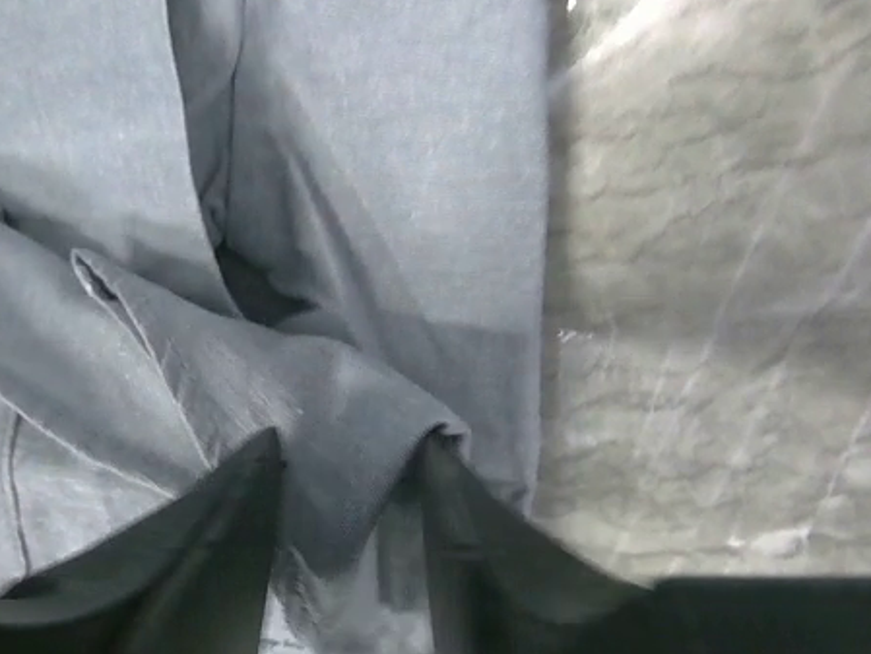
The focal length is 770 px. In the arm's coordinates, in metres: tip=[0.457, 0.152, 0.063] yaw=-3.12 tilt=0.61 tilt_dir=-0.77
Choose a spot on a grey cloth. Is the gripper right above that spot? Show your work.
Grey cloth: pixel (175, 169)
Spot straight below the gripper: (347, 449)
Error right in the picture ≈ -0.052 m
Error up in the picture ≈ 0.046 m
Picture right, in the arm's axes = (cos(yaw), sin(yaw)) = (cos(-3.12), sin(-3.12)) = (-1.000, -0.022)
Picture up, in the arm's axes = (-sin(yaw), cos(yaw)) = (0.022, -1.000)
Move = error right * picture right + error up * picture up = -0.052 * (-1.000, -0.022) + 0.046 * (0.022, -1.000) = (0.053, -0.045) m
Goal = tip + move = (0.457, 0.152) + (0.053, -0.045) = (0.510, 0.107) m
Length of the move = sqrt(0.053^2 + (-0.045)^2) = 0.070 m
Lined up (within 0.02 m)? 0.070 >= 0.02, so no
